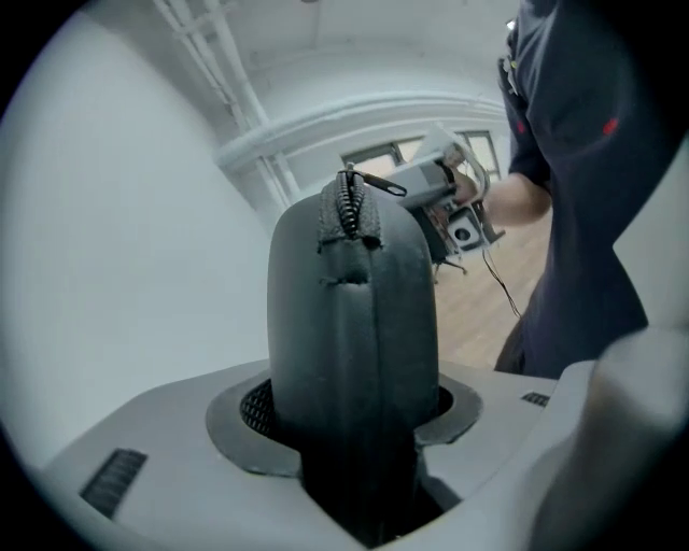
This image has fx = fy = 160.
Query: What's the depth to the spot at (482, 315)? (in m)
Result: Somewhere near 1.206 m.
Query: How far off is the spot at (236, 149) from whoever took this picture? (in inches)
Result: Roughly 40.5 in from the viewpoint.
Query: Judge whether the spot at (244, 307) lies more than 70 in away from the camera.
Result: no
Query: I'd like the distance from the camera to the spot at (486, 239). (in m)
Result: Its depth is about 0.150 m.
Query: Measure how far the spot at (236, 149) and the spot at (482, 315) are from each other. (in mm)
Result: approx 2644 mm
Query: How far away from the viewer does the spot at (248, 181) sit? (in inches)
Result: Maybe 60.0 in.
